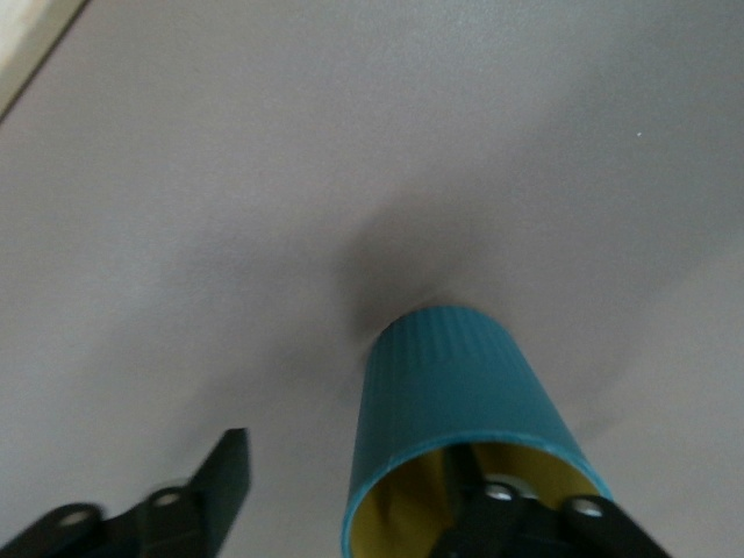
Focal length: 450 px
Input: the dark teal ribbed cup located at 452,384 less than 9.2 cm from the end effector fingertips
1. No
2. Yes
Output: 2
